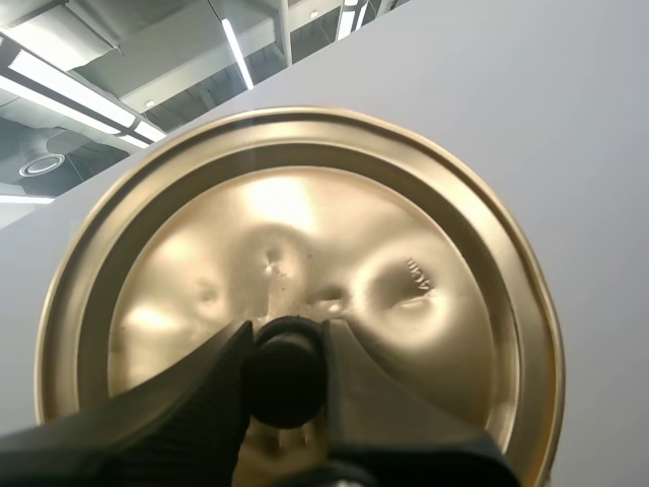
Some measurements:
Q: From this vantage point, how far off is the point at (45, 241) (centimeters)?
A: approx. 19.5cm
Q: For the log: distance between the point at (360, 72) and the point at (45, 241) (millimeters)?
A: approx. 181mm
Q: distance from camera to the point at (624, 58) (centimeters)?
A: approx. 19.9cm
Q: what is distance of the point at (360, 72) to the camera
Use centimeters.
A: approx. 20.3cm
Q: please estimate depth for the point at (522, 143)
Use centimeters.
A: approx. 19.8cm
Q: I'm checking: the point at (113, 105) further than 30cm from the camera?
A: yes
